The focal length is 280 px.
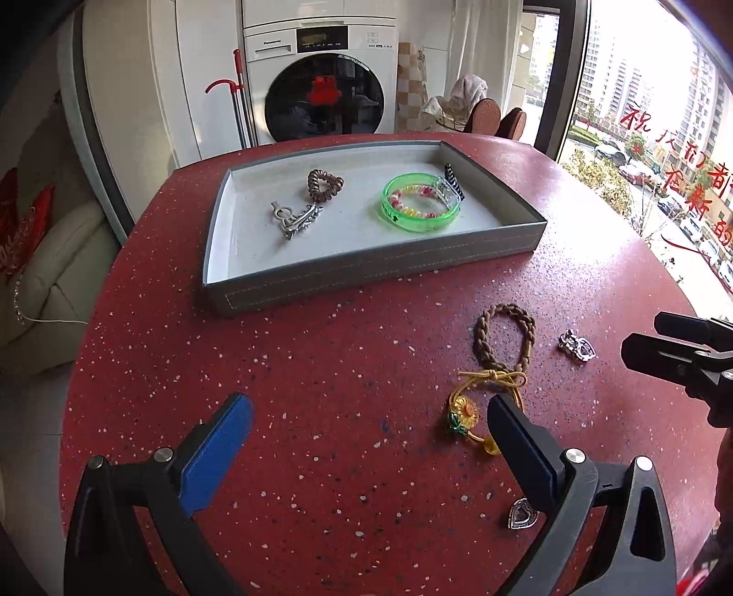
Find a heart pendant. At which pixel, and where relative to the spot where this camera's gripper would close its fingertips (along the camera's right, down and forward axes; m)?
(520, 513), offset (0.081, 0.072, -0.023)

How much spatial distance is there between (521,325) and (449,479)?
0.123 m

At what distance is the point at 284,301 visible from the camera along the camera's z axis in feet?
0.638

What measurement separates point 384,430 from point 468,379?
57mm

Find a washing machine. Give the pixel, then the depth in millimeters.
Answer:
[321,73], 791 millimeters

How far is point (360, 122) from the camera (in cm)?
100.9

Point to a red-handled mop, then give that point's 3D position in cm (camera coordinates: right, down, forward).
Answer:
(242, 91), at (-41.3, -72.0, 63.2)

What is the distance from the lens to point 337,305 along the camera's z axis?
19.8 centimetres

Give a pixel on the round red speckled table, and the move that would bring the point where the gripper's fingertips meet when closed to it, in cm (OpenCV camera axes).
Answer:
(321,412), offset (-2.7, 2.1, 2.1)

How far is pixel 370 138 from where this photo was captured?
426 mm

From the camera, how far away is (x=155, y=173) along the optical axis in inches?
25.97

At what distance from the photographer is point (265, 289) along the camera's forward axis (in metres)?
0.179

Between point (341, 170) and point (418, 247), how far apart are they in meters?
0.202

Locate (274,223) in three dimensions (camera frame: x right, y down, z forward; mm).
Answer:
(-93, -88, 255)

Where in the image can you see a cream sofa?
(41, 275)

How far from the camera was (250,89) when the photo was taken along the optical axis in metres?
0.763

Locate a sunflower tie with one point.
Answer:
[467, 412]

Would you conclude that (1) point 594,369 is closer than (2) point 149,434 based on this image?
No

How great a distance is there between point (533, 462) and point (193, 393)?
18.7cm

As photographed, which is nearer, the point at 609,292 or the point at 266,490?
the point at 266,490

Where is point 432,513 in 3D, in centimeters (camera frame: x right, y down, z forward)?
(3.2, 10.3, 11.7)

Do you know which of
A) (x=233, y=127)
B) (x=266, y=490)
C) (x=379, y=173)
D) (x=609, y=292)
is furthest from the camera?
(x=233, y=127)

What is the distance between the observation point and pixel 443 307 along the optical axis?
19.9 cm
